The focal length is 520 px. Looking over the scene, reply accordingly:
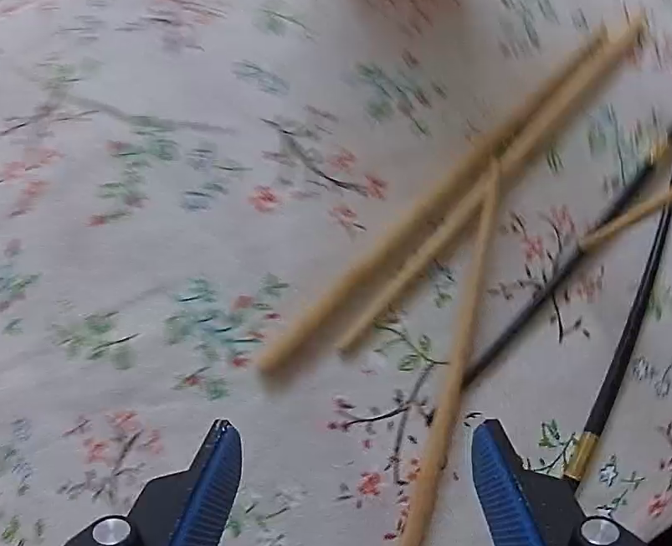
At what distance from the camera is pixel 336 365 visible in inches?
7.69

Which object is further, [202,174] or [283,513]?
[202,174]

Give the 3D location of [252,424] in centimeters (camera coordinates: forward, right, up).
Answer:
(19.1, -3.3, -5.8)

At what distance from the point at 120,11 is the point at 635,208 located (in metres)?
0.272

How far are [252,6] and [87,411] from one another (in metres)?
0.200

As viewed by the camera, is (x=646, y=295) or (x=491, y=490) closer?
(x=491, y=490)

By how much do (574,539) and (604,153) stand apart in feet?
0.636

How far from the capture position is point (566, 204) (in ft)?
0.679

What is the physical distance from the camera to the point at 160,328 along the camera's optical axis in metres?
0.198

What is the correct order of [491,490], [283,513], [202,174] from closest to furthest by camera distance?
1. [491,490]
2. [283,513]
3. [202,174]

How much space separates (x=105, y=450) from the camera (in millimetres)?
189

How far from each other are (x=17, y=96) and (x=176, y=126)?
10.0 centimetres

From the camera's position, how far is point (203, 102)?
0.710 ft

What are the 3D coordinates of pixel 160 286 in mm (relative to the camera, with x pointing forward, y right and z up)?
(201, -71, -5)

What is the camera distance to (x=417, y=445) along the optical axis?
0.620ft

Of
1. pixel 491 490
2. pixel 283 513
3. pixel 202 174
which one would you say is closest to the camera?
pixel 491 490

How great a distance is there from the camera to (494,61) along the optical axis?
0.219 meters

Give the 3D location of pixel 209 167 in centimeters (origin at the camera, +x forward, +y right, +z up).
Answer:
(21.0, -5.3, 4.5)

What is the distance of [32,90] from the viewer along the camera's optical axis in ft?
0.725

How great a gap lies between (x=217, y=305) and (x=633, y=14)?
0.266m

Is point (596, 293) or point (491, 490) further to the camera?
point (596, 293)

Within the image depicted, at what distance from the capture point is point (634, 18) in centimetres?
22.6

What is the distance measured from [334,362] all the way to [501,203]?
95 mm
